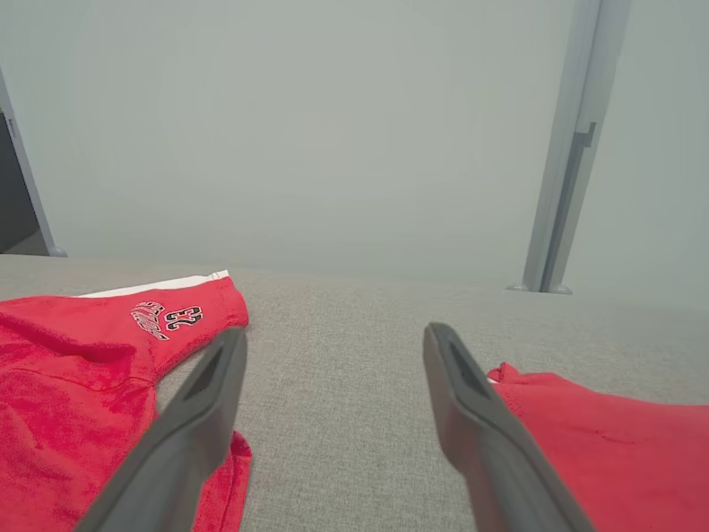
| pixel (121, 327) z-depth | 329 mm. |
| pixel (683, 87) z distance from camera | 628 mm. |
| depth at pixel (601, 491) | 218 mm. |
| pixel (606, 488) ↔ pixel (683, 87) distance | 626 mm. |
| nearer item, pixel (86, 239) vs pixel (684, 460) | Pixel (684, 460). |
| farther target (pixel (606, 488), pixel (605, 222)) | Pixel (605, 222). |
